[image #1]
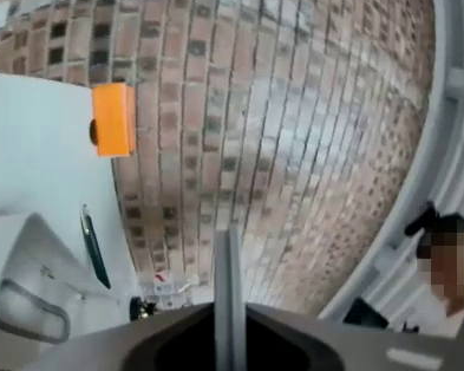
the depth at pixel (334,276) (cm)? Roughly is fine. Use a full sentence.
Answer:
Measured from the camera, pixel (334,276) is 118 cm away.
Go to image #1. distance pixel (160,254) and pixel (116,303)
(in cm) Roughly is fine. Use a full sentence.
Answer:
distance from pixel (160,254) to pixel (116,303) is roughly 27 cm
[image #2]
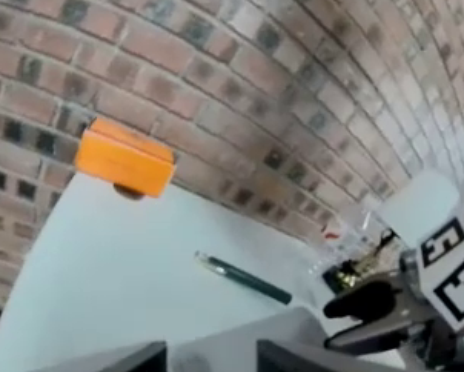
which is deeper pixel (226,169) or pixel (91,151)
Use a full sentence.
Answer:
Given pixel (226,169) and pixel (91,151), the farther one from the lens is pixel (226,169).
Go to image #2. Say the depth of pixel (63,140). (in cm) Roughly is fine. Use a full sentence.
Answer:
From the lens, pixel (63,140) is about 39 cm away.
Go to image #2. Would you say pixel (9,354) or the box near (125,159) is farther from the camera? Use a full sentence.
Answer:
From the camera's viewpoint, the farther of pixel (9,354) and the box near (125,159) is the box near (125,159).
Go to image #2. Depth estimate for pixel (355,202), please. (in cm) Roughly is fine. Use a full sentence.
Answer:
From where the picture was taken, pixel (355,202) is about 68 cm away.
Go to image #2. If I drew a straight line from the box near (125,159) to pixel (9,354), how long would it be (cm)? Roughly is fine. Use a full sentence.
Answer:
distance from the box near (125,159) to pixel (9,354) is roughly 30 cm
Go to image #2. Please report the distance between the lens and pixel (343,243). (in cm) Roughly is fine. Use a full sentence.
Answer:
Relative to the camera, pixel (343,243) sits at a depth of 43 cm.
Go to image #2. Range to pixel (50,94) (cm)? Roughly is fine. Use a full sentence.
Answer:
In camera coordinates, pixel (50,94) has a depth of 34 cm.
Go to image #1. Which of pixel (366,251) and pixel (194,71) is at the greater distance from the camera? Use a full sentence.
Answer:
Depth comparison of pixel (366,251) and pixel (194,71): the farther is pixel (366,251).
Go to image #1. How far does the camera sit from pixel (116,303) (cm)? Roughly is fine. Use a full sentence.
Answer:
The z-distance from the camera to pixel (116,303) is 33 cm.
